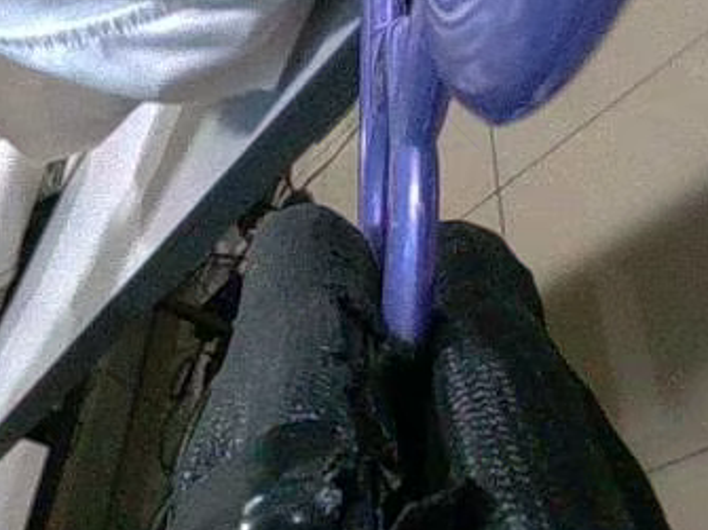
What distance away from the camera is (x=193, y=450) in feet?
0.20

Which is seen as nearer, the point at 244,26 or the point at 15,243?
the point at 244,26

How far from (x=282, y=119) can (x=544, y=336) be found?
21.7 cm

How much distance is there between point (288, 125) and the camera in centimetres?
28.2

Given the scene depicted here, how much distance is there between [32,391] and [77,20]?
25.5 cm

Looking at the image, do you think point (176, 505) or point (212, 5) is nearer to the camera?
point (176, 505)

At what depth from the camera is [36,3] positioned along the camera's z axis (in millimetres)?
240

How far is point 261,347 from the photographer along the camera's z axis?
0.07 meters

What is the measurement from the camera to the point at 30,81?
0.29m

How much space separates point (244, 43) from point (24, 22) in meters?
0.07

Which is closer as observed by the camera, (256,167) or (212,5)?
(212,5)

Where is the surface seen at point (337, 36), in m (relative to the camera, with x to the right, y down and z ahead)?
(-0.005, -0.071, 0.257)

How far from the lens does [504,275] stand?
81 mm

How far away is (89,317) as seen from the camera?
15.03 inches

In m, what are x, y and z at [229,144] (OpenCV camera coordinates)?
(-0.047, -0.045, 0.310)

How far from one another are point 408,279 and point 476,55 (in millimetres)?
21

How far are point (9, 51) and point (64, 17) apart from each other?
0.97 inches

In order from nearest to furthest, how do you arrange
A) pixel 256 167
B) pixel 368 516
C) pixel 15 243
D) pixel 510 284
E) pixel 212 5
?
pixel 368 516 < pixel 510 284 < pixel 212 5 < pixel 256 167 < pixel 15 243

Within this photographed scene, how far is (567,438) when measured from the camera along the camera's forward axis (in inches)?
2.49

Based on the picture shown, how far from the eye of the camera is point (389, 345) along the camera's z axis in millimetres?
72

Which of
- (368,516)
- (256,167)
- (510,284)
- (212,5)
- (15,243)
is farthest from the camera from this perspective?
(15,243)

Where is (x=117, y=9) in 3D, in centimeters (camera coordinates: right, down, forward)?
(-7.0, -7.5, 23.9)
